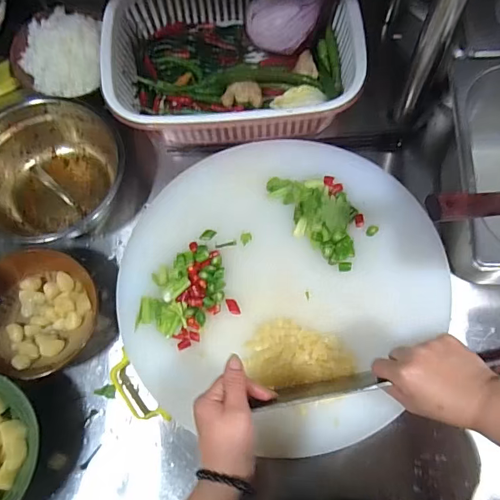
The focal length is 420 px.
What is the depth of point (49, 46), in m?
0.600
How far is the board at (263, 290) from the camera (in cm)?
54.5
